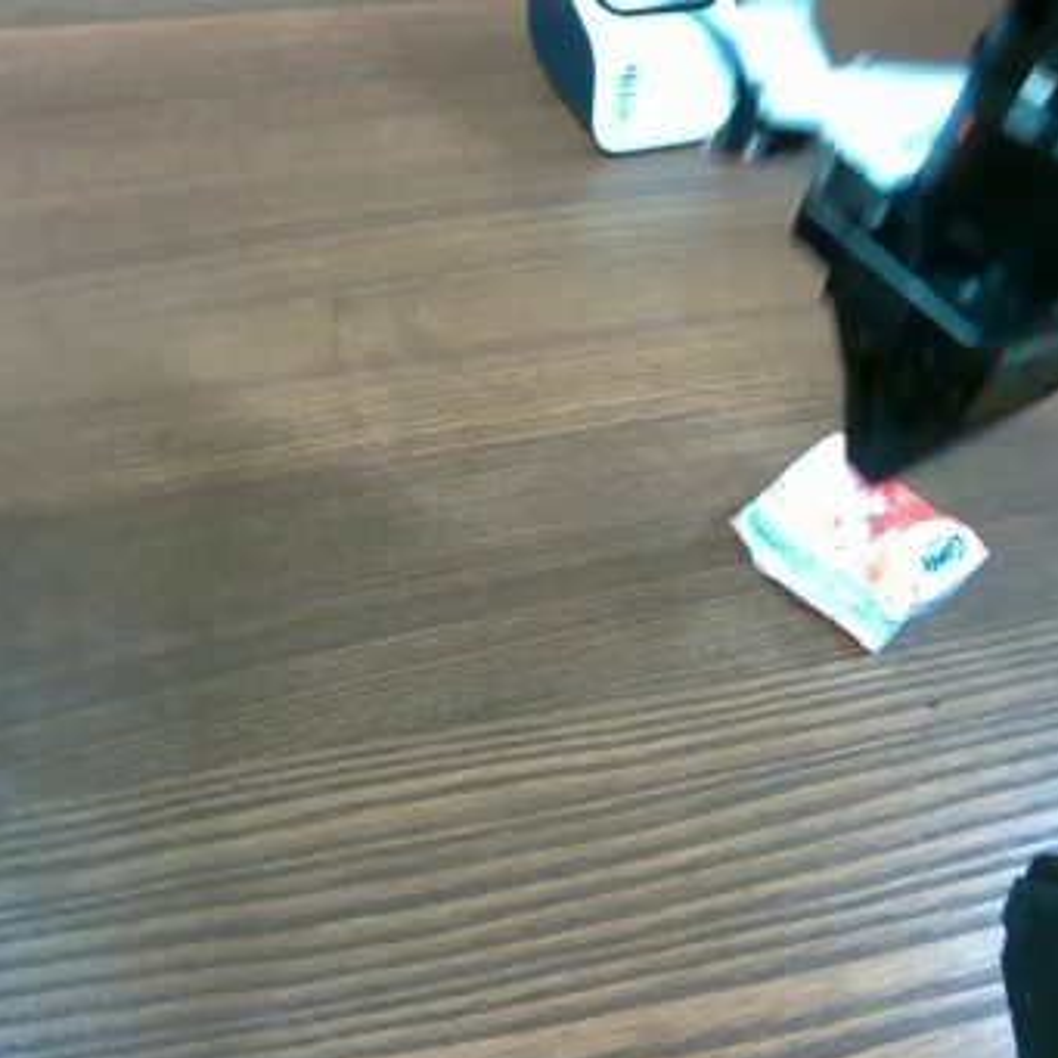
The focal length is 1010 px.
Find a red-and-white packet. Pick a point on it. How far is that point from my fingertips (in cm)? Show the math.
Where the fingertips would meet: pixel (480, 917), depth: about 9.5 cm
Red-and-white packet: pixel (848, 541), depth: about 34.1 cm
Ahead = object depth - fingertip depth = 34.1 - 9.5 = 24.6 cm
Right of the fingertips: about 12.2 cm
Down from the fingertips: about -4.0 cm
Total distance = sqrt(ahead^2 + right^2 + down^2) = sqrt(24.6^2 + 12.2^2 + (-4.0)^2) = 27.7 cm
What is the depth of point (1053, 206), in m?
0.234
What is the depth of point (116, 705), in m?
0.322
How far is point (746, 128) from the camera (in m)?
0.315
